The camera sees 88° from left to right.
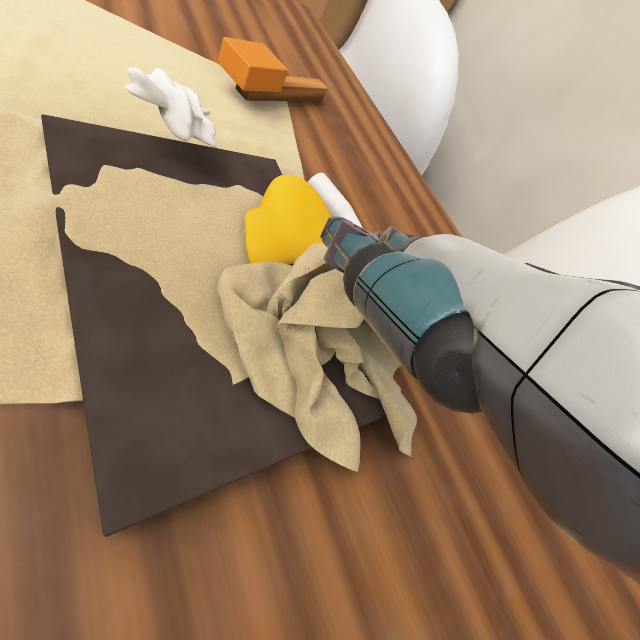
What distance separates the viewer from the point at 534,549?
351mm

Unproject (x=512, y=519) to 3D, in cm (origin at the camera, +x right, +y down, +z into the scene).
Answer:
(20.8, 21.5, 35.6)

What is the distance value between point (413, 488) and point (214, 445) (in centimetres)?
19.8

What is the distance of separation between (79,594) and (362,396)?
23.0cm

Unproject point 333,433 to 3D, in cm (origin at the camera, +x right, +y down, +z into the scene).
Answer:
(1.1, 9.3, 27.2)

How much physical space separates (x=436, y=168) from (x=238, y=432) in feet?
4.907

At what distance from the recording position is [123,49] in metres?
0.430

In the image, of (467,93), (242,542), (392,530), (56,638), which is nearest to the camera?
(56,638)

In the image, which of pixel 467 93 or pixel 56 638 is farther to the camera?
pixel 467 93

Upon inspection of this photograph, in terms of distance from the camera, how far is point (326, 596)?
236 millimetres

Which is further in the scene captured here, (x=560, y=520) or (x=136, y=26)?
(x=136, y=26)

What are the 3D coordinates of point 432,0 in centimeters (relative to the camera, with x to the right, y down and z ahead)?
(29.2, -82.9, 85.7)

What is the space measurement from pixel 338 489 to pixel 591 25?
145.7 centimetres

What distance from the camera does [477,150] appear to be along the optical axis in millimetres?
1275

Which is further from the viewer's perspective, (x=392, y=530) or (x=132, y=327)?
(x=392, y=530)

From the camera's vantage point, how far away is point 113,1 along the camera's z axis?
47.5cm

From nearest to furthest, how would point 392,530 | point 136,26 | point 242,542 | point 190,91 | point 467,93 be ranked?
1. point 242,542
2. point 392,530
3. point 190,91
4. point 136,26
5. point 467,93

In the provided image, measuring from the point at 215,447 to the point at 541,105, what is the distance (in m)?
1.428

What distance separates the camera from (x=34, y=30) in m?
0.369

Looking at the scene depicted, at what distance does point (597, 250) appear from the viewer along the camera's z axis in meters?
0.863

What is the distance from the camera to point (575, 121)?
103.0 cm

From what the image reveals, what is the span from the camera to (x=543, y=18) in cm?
106.3

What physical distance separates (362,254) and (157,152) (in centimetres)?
31.1
